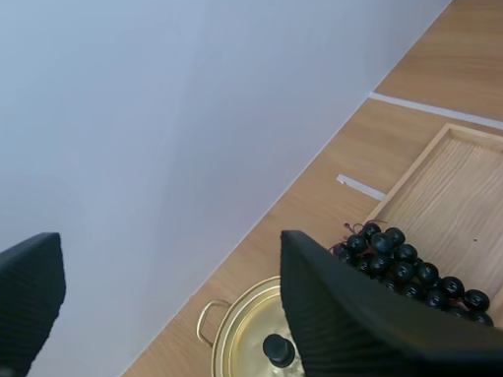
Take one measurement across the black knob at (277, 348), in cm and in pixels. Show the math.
Actual span ≈ 3.1 cm
Edges: (266, 337), (290, 362)
Apparent span = √((290 − 266)² + (362 − 337)²) = 35 px
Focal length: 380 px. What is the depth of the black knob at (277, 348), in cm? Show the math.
Depth = focal length × actual span / apparent span = 380 × 3.1 / 35 = 33.7 cm
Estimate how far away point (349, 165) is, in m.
0.51
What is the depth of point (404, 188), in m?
0.45
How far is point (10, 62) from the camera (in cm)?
29.6
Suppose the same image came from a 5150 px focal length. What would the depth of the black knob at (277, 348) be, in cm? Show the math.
Depth = focal length × actual span / apparent span = 5150 × 3.1 / 35 = 456.1 cm
